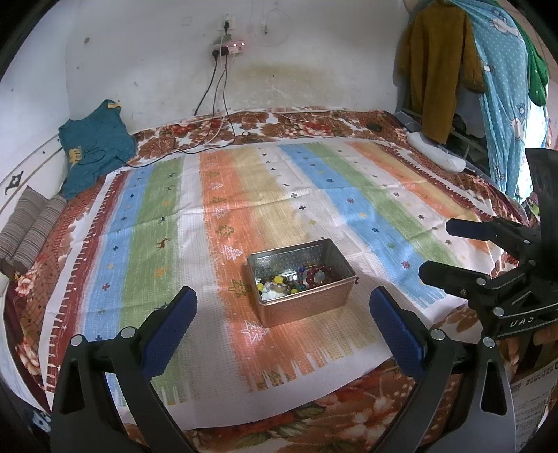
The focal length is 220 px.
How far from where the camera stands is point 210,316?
0.288 m

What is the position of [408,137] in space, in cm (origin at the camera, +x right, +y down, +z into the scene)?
(74.7, -54.9, 103.6)

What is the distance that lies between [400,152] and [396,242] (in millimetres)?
728

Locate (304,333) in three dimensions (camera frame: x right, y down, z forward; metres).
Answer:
(0.031, 0.148, 0.279)

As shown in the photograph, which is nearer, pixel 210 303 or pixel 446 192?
pixel 210 303

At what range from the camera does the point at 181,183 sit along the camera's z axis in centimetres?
58.3

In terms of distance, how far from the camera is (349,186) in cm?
61.1

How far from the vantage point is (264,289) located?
0.337 metres

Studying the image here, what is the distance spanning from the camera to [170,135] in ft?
2.854

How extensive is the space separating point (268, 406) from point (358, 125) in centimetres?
128.5

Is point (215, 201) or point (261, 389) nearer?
point (261, 389)

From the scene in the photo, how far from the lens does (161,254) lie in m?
0.379

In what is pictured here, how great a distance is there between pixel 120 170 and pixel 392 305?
0.950 metres

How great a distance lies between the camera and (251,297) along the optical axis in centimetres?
33.0

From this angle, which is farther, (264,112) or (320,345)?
(264,112)

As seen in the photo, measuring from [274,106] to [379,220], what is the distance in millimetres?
923

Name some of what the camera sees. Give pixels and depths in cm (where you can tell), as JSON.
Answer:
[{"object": "teal garment", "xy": [94, 150]}, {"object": "metal tin", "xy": [307, 307], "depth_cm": 28.5}, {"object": "dark red bead bracelet", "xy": [319, 275]}, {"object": "striped cloth", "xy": [157, 251], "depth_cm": 38.4}]

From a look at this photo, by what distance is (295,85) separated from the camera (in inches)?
39.70
